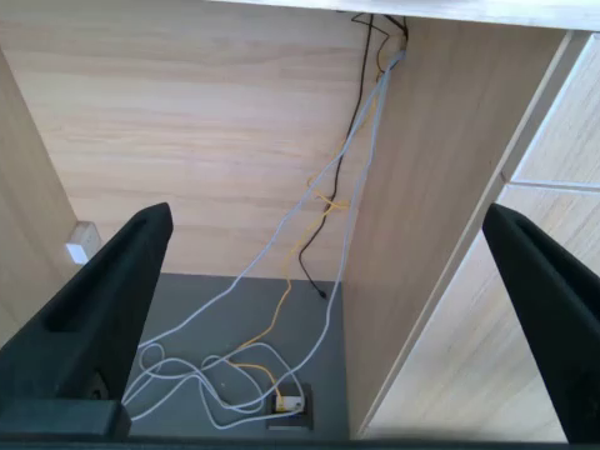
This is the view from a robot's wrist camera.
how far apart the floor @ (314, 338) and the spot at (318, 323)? From the floor @ (314, 338) to the spot at (318, 323) it is 4.3 cm.
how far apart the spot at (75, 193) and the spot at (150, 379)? From the spot at (75, 193) to the spot at (150, 379) it is 48.6 cm.
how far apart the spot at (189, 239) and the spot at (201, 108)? From the spot at (189, 239) to the spot at (201, 108) it is 39.8 cm.
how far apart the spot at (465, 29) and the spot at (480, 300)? From the spot at (465, 29) to the spot at (480, 300) it is 30.2 cm.
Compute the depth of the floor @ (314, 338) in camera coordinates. The floor @ (314, 338) appears at a camera distance of 110.5 cm.
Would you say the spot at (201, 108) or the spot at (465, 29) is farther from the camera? Between the spot at (201, 108) and the spot at (465, 29), the greater distance from the camera belongs to the spot at (201, 108).
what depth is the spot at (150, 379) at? The camera sees the spot at (150, 379) at a depth of 102.0 cm.
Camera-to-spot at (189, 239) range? The spot at (189, 239) is at a depth of 112.6 cm.
